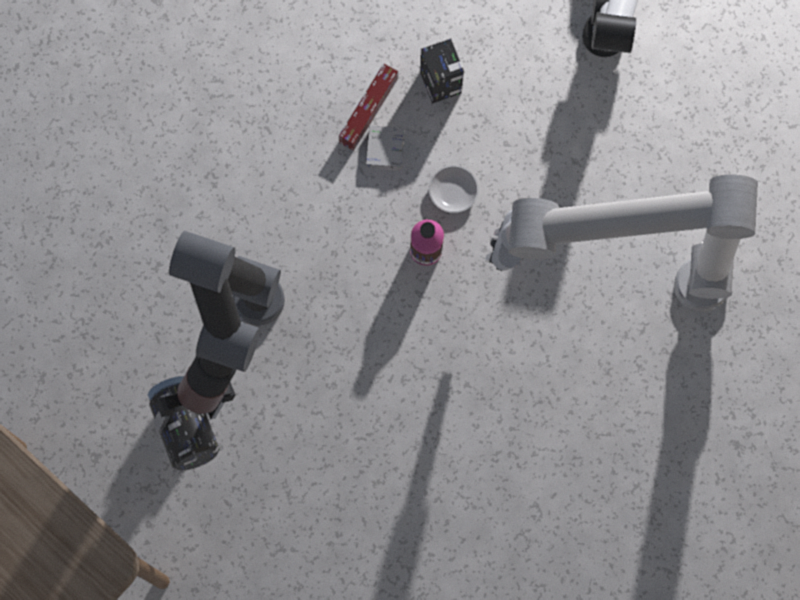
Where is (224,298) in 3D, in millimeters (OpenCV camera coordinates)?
(-275, -2, 2705)

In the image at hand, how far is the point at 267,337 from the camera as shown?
11.069ft

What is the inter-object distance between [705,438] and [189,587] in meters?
1.027

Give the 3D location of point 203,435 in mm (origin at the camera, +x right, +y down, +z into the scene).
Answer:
(-339, 233, 2973)

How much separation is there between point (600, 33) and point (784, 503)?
3.155 feet

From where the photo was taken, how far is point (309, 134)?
3.473 m

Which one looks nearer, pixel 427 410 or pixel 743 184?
pixel 743 184

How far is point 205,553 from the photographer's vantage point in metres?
3.274

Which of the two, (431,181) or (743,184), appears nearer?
(743,184)

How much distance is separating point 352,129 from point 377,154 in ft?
0.230

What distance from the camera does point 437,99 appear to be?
3475 millimetres

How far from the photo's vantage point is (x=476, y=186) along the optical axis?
3.427 metres

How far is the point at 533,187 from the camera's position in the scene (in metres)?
3.449

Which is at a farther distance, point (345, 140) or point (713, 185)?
point (345, 140)

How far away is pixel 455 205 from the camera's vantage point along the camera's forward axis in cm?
343.4

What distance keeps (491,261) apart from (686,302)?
1.399 ft

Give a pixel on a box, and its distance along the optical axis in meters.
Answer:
[441, 70], 3.372 meters

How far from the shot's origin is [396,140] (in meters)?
3.443
